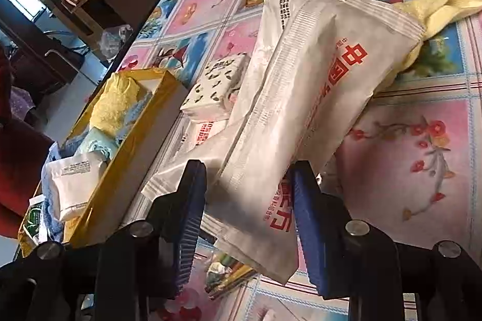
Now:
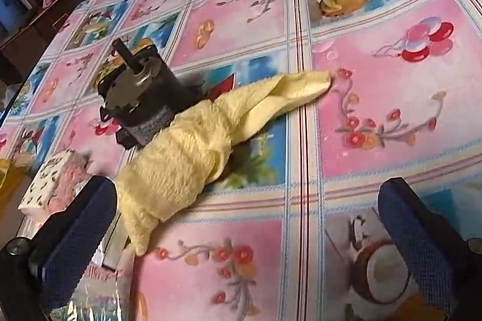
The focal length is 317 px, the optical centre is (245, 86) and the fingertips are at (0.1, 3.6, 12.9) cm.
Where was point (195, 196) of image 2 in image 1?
[389, 83]
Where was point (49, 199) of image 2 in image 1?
[229, 93]
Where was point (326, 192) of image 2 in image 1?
out of view
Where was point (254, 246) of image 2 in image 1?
[446, 121]
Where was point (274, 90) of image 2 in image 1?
[449, 1]
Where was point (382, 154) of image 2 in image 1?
out of view
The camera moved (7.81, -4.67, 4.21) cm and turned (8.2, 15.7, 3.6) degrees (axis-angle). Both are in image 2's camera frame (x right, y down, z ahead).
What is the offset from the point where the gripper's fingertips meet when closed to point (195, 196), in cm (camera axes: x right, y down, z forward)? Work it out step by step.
Same point in image 1: (389, 83)
Lens distortion: too large to triangulate
Depth by eye ≈ 19.1 cm
Right of the camera ≈ -3.2 cm
Down from the camera ≈ 7.0 cm
From the fingertips = (right, down, depth) - fingertips = (-3.2, 7.0, 19.1) - (0.1, 3.6, 12.9) = (-3.3, 3.4, 6.2) cm
If I closed now, would that point be between the fingertips? no
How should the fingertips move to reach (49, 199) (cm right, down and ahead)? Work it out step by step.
Same point in image 1: (229, 93)
Lens distortion: too large to triangulate
Depth by eye ≈ 21.7 cm
Right of the camera ≈ -16.4 cm
Down from the camera ≈ 9.4 cm
From the fingertips = (right, down, depth) - fingertips = (-16.4, 9.4, 21.7) - (0.1, 3.6, 12.9) = (-16.5, 5.8, 8.8) cm
If I closed now, would that point be between the fingertips? no
